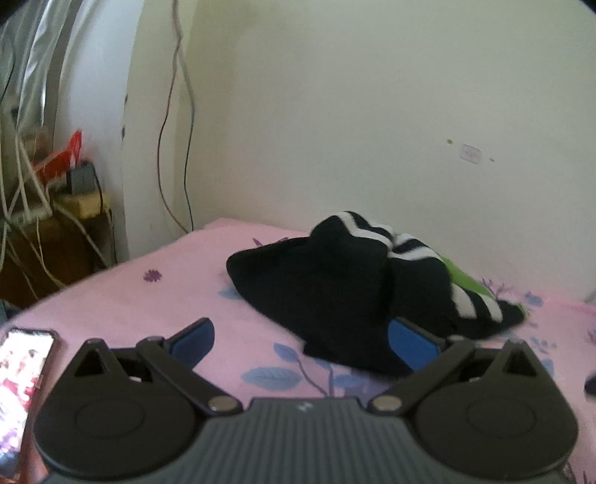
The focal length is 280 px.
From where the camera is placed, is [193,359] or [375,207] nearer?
[193,359]

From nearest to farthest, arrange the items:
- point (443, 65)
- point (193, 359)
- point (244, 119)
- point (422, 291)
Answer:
point (193, 359) < point (422, 291) < point (443, 65) < point (244, 119)

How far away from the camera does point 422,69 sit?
343 mm

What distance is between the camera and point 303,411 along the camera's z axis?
0.06 m

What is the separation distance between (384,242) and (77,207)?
0.52 meters

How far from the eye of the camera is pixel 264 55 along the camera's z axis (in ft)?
1.36

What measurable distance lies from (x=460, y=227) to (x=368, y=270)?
25.5cm

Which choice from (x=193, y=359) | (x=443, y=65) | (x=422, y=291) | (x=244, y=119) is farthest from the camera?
(x=244, y=119)

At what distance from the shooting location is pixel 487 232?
0.39m

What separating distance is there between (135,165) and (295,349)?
0.48 meters

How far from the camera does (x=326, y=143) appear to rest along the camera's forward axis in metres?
0.43

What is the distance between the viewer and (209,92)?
46.9 centimetres

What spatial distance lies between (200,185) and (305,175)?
0.761ft

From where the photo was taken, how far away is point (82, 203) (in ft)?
1.23

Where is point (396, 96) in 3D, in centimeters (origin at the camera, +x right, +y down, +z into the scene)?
(14.7, -25.5, 37.2)

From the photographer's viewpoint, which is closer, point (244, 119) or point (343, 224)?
point (343, 224)

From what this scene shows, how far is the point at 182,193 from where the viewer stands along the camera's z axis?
561mm

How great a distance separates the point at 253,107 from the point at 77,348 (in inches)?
18.35

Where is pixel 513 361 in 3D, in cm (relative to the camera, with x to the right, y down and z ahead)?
(7.5, 3.8, 7.2)

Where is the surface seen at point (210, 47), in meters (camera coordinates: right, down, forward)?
(-0.196, -0.436, 0.432)

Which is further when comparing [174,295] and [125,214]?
[125,214]

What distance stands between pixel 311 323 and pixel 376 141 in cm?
30.7

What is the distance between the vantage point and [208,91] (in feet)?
1.54
